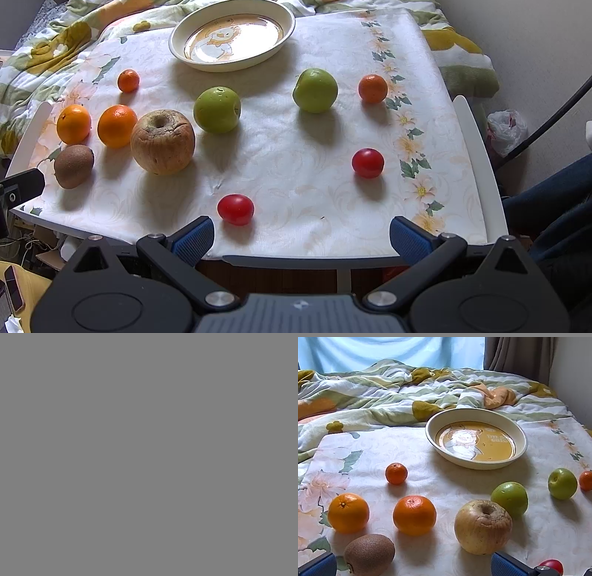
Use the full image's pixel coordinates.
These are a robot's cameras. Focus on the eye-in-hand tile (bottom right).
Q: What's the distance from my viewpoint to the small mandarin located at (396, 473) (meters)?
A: 0.375 m
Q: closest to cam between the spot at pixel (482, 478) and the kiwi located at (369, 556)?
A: The kiwi located at (369, 556)
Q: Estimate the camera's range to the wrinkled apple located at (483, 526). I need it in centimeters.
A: 25.9 cm
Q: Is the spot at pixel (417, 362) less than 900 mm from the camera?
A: No
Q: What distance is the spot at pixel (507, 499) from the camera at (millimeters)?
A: 320 mm
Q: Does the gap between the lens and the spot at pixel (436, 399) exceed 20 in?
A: Yes
